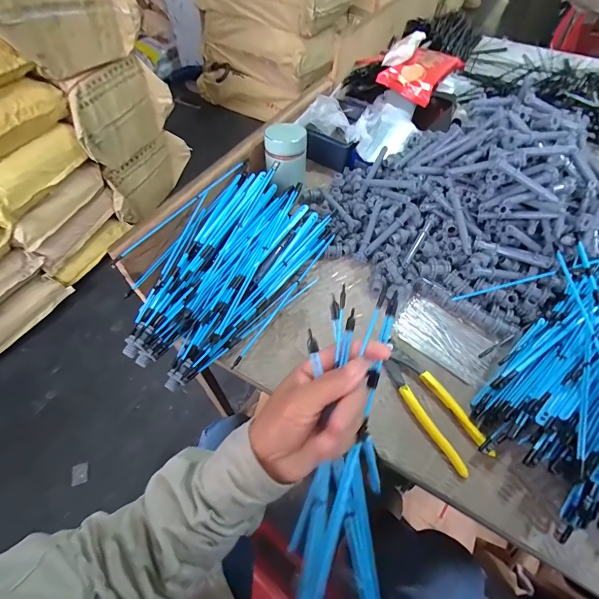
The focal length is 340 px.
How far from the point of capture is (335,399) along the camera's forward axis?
253mm

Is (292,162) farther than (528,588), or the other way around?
(528,588)

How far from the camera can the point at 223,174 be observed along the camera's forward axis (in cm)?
49.0

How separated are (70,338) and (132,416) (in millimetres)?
393

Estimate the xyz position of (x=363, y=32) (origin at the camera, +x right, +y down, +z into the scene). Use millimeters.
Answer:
(122, -513, 656)

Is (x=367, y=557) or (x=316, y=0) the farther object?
(x=316, y=0)

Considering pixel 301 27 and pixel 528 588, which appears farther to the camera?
pixel 301 27

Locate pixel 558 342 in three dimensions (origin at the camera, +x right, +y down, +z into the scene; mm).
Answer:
(300, 50, 394)

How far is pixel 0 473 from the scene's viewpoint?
3.484ft

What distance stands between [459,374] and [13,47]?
141.5 centimetres

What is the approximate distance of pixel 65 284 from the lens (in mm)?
1324

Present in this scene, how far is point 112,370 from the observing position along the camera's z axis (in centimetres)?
116.0

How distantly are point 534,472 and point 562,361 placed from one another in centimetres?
12.4

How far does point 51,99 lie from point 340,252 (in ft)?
3.992

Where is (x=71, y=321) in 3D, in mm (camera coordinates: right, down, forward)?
(-861, 81, 1291)

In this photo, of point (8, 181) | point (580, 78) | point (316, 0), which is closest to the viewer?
point (580, 78)

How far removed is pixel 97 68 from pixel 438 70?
1136 millimetres

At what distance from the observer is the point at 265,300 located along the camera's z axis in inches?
17.92

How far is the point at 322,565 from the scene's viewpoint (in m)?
0.252

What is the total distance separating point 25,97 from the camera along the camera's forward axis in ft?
3.501

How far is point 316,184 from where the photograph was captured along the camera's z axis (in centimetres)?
63.2

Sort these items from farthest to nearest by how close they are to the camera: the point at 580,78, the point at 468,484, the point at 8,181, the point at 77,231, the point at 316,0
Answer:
1. the point at 316,0
2. the point at 77,231
3. the point at 8,181
4. the point at 580,78
5. the point at 468,484

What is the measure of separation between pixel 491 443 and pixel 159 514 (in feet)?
1.062
